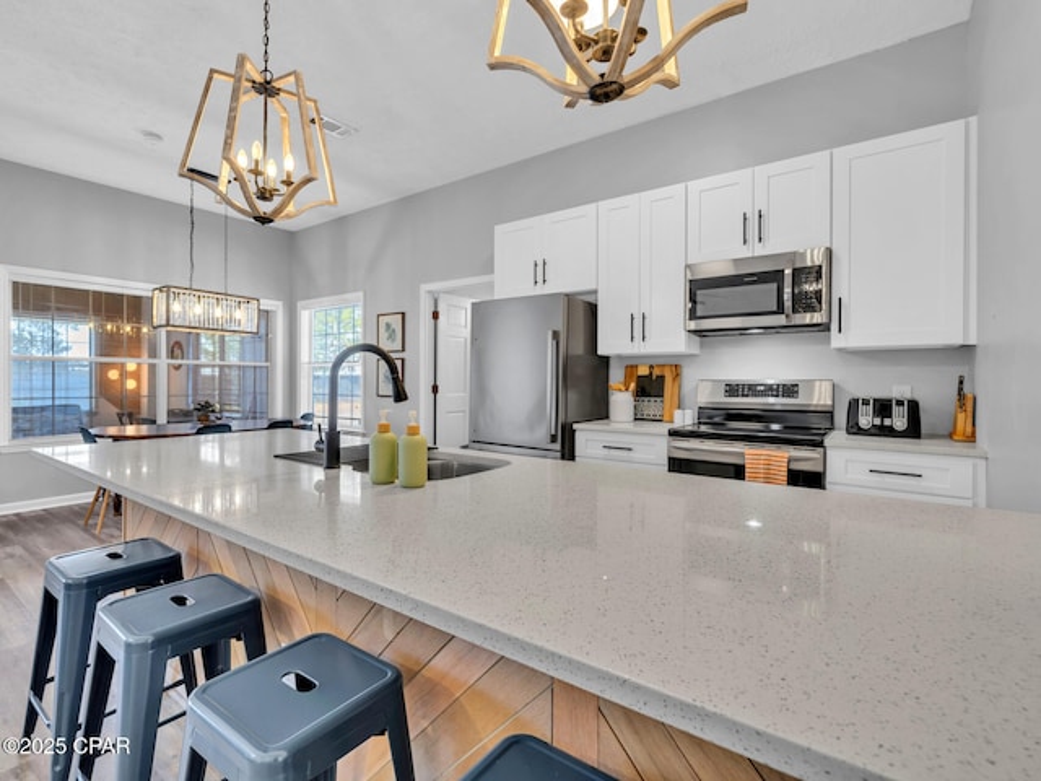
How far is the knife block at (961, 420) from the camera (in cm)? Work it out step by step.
Edge pixels: (966, 392), (966, 442)
Physical size ≈ 24.5 cm
Apparent size = 442 - 392 = 50 px
Focal length ≈ 530 px
Distance = focal length × physical size / apparent size = 530 × 24.5 / 50 = 259.7 cm
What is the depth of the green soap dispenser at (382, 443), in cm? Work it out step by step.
Edge pixels: (383, 410), (383, 485)
Physical size ≈ 21.3 cm
Apparent size = 485 - 410 = 75 px
Distance = focal length × physical size / apparent size = 530 × 21.3 / 75 = 150.5 cm
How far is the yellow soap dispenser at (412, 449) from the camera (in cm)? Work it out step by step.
Edge pixels: (413, 410), (412, 488)
Physical size ≈ 21.6 cm
Apparent size = √((413 - 412)² + (488 - 410)²) = 78 px
Distance = focal length × physical size / apparent size = 530 × 21.6 / 78 = 146.8 cm
